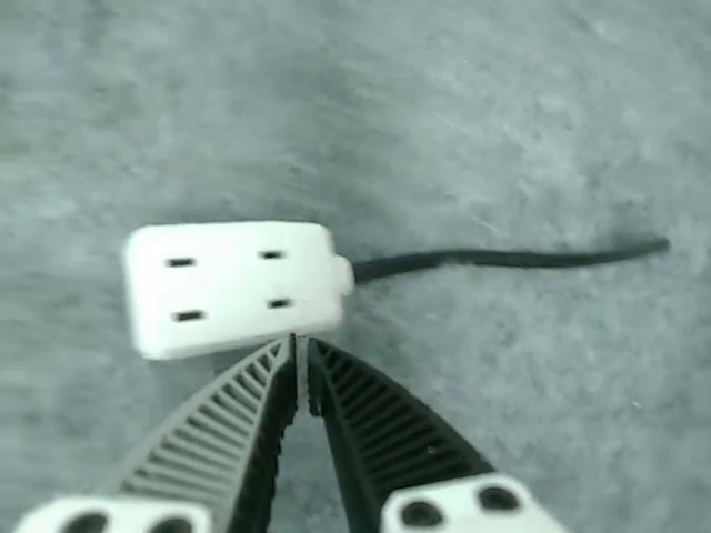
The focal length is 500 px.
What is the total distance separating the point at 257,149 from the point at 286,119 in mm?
11

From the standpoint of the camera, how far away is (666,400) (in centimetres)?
16.9

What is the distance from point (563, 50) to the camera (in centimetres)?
15.8

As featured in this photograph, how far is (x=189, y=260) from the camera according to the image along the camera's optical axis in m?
0.109

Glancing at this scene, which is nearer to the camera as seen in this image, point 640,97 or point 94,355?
point 94,355

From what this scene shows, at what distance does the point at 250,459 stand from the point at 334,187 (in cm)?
7.6

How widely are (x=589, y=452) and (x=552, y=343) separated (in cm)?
3.7

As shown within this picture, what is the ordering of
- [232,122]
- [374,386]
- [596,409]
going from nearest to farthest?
[374,386] < [232,122] < [596,409]

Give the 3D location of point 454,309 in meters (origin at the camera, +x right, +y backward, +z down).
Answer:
(0.032, -0.146, 0.014)

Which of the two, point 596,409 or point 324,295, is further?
point 596,409

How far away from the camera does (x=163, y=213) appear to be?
4.86 inches

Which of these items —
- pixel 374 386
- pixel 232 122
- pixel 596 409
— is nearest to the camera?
pixel 374 386

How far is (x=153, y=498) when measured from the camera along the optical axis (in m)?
0.075

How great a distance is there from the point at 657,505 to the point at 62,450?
18.0 centimetres

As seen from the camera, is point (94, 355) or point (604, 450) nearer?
point (94, 355)

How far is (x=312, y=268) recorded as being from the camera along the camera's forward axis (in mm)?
119

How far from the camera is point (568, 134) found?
0.158 meters

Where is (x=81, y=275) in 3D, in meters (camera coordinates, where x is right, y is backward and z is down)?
(-0.060, -0.117, 0.004)

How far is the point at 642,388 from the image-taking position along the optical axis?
0.545 ft

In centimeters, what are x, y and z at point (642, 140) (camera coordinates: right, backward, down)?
(9.8, -16.7, -4.0)

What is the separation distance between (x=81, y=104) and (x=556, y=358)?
147 mm

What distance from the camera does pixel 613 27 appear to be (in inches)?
6.45

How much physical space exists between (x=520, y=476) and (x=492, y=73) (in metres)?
0.120
